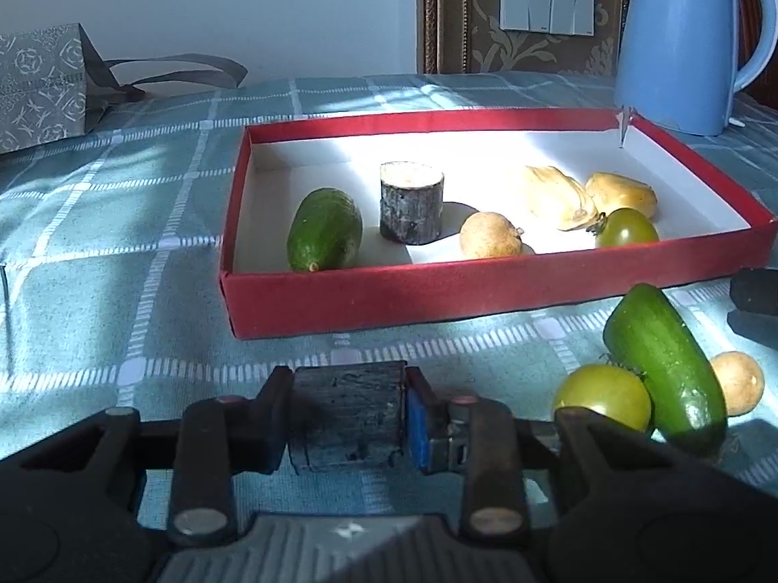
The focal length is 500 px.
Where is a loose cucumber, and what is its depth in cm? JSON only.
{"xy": [664, 366], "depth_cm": 14.9}
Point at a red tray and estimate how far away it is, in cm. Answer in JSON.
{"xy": [500, 291], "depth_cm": 20.6}
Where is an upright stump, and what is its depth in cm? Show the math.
Location: (410, 202)
Endpoints: (411, 162), (411, 245)
Span in pixels = 245 - 162 = 83 px
Actual span: about 4.4 cm
Depth = focal length * actual span / span in pixels = 500 * 4.4 / 83 = 26.5 cm
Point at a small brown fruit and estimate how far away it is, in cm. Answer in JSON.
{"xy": [737, 383], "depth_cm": 14.1}
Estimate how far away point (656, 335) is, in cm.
16.0
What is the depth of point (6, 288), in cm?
23.8
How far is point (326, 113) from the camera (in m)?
0.477
